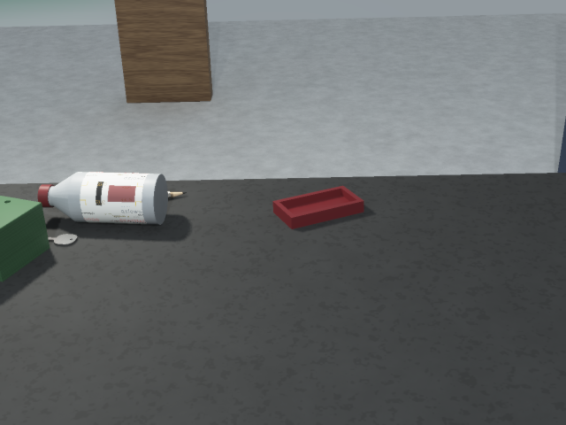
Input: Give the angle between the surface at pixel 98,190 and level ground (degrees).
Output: 49°
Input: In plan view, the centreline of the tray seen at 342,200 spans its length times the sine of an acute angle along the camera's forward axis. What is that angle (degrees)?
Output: 25°
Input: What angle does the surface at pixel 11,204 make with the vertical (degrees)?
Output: 88°
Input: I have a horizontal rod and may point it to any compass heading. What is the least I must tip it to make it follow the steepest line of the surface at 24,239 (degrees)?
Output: 90°
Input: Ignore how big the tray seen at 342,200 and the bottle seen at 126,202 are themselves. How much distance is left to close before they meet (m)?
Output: 0.139 m
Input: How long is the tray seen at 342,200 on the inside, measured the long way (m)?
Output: 0.092 m
